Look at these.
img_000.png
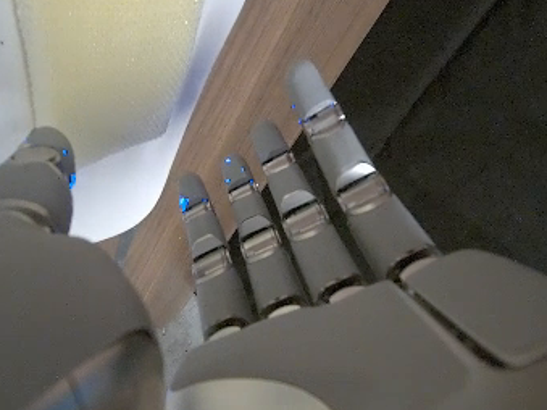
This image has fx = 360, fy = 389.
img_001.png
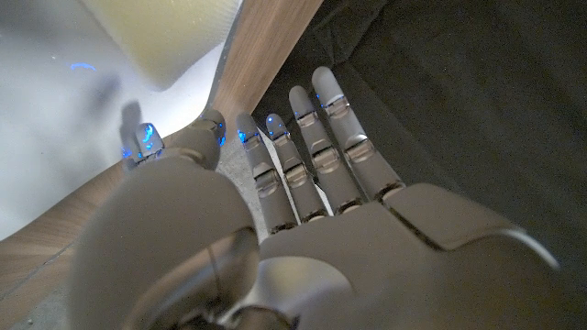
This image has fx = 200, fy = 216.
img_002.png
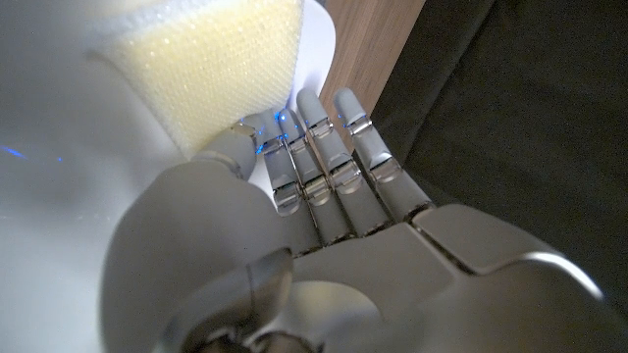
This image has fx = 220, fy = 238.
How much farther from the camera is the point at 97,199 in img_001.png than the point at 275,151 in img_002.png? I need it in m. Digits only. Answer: 0.141
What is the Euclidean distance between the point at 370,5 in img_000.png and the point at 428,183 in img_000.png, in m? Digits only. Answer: 0.182
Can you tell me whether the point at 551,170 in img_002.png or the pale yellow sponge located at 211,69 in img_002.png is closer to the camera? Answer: pale yellow sponge located at 211,69 in img_002.png
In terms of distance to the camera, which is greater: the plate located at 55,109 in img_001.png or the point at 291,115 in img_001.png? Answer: point at 291,115 in img_001.png
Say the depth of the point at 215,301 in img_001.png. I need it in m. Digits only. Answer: 0.049
